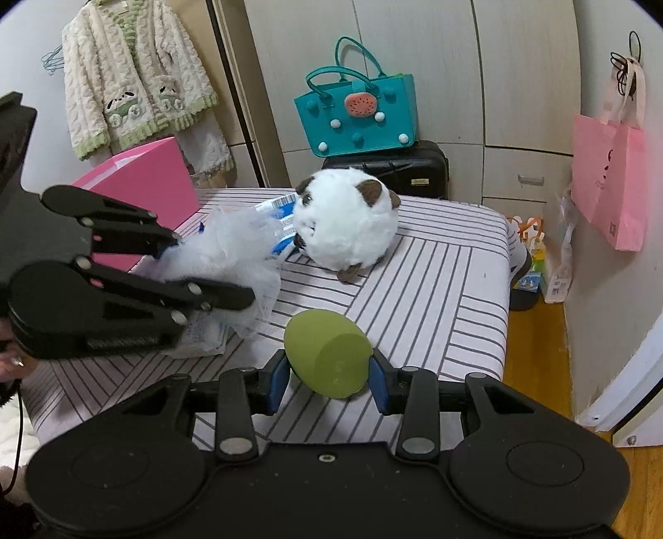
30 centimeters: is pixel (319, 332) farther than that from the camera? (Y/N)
N
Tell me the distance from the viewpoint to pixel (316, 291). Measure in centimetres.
About 22.0 centimeters
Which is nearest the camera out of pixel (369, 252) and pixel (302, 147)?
Pixel (369, 252)
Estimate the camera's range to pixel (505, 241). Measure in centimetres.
About 22.7 centimeters
